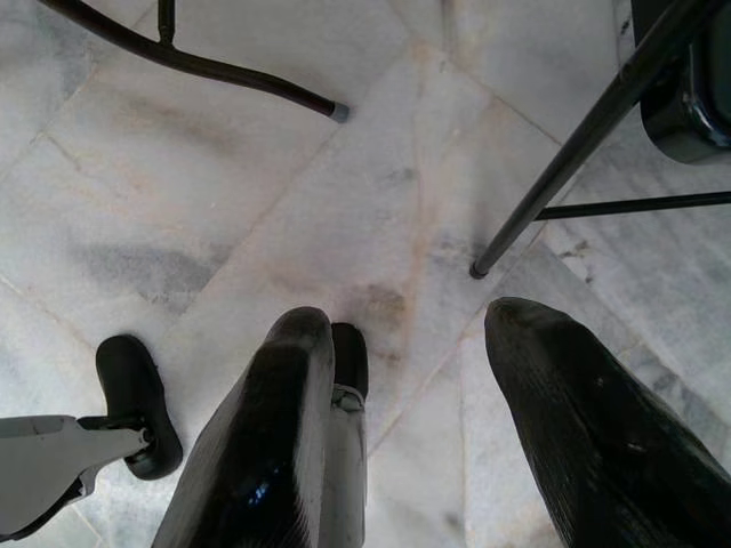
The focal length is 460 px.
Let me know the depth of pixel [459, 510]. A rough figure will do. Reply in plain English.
Pixel [459, 510] sits about 62 cm away.
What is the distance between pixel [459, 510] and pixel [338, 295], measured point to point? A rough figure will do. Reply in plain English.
roughly 33 cm
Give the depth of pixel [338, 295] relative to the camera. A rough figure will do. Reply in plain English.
It's roughly 63 cm from the lens.
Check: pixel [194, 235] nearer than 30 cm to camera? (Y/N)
N
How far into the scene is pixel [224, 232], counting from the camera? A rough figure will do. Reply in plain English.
64 cm, roughly.
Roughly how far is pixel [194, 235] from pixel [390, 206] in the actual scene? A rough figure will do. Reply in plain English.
Straight line: 27 cm.
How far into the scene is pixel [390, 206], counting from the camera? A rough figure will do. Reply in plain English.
Around 64 cm.
